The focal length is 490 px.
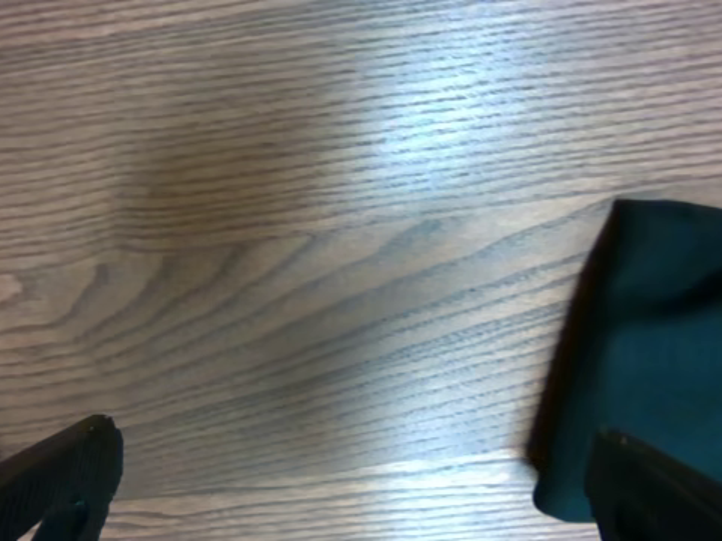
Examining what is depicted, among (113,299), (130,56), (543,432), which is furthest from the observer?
(543,432)

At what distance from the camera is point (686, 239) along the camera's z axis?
213 mm

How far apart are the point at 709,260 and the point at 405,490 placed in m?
0.177

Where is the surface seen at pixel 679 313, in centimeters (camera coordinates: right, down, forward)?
(14.4, 1.9, 22.1)

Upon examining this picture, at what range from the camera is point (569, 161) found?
0.674 feet

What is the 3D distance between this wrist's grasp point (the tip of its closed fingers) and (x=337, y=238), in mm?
126

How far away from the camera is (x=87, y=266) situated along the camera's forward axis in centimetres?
21.2

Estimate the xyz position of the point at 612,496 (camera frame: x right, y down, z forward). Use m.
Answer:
(0.045, 0.040, 0.086)

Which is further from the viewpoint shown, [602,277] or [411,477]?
[411,477]

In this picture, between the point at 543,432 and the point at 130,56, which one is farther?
the point at 543,432

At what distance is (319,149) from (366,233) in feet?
0.132

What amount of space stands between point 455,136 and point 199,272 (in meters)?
0.124

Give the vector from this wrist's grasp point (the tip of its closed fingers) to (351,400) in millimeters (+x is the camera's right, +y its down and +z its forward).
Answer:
(-3, 28, 136)

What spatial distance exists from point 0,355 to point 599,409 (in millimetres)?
280

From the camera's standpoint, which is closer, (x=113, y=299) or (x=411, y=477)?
(x=113, y=299)

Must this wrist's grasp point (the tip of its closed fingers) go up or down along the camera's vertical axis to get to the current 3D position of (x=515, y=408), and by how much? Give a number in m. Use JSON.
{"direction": "down", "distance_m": 0.032}

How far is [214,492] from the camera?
0.795 ft

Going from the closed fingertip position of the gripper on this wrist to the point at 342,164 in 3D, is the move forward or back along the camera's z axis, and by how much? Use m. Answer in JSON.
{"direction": "forward", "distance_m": 0.108}

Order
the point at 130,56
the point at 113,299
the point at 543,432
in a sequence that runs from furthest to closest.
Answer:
the point at 543,432, the point at 113,299, the point at 130,56

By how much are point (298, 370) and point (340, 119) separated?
113 millimetres

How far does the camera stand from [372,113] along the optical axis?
199mm

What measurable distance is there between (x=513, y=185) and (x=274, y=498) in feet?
0.619

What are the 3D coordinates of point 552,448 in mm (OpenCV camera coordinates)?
(93, 86, 236)

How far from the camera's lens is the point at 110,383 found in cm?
22.6

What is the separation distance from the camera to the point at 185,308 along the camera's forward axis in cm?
21.8

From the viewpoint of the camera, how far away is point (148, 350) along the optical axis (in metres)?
0.222

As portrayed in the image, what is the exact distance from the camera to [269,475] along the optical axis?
0.241 metres
